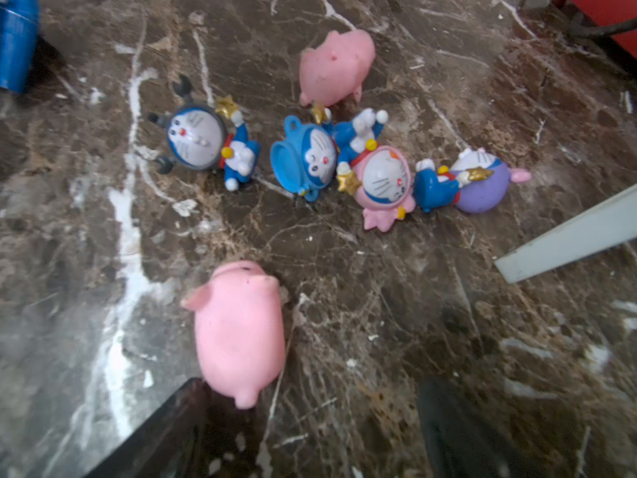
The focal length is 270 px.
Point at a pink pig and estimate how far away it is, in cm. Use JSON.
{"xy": [235, 306], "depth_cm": 9.3}
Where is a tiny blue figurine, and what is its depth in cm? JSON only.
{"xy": [200, 142], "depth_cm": 12.0}
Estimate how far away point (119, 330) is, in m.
0.108
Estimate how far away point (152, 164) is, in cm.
14.1
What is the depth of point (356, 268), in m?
0.129
